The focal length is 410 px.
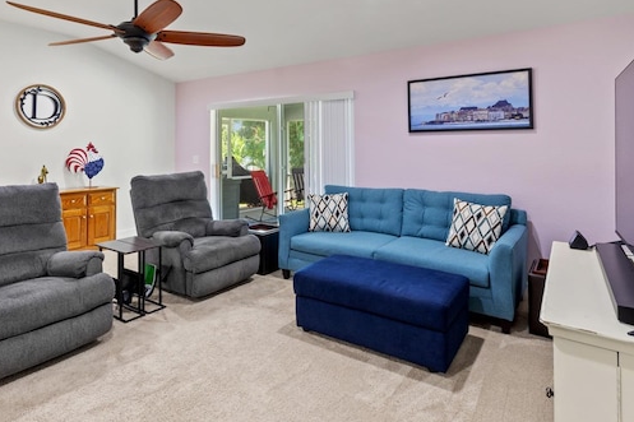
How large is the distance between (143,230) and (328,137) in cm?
244

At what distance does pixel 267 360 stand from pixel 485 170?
9.09 ft

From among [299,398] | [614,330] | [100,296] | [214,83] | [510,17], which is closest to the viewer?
[614,330]

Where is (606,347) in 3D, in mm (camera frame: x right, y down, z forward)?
(851, 404, 1285)

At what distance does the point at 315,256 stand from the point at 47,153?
3714 mm

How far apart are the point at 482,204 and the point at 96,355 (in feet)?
10.6

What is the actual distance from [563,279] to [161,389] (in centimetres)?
205

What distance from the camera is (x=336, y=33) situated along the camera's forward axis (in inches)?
167

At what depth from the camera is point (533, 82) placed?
3.81 m

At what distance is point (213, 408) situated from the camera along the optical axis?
2048mm

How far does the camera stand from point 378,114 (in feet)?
15.3

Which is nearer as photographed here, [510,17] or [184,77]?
[510,17]

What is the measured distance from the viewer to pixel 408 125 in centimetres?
446

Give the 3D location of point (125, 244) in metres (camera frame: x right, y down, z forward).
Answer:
(-1.54, 0.27, 3.21)

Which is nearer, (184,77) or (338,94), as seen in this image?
(338,94)

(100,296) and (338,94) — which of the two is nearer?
(100,296)

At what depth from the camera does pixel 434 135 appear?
14.2 feet

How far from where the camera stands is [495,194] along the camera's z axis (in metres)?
3.92

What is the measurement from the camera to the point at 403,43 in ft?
14.2

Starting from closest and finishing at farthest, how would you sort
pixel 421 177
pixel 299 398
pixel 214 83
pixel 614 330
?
pixel 614 330 → pixel 299 398 → pixel 421 177 → pixel 214 83

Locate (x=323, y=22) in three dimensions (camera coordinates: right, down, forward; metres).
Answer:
(0.05, -1.82, 4.02)

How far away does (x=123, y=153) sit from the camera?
5862 millimetres

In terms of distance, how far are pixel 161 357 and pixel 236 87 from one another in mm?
4224
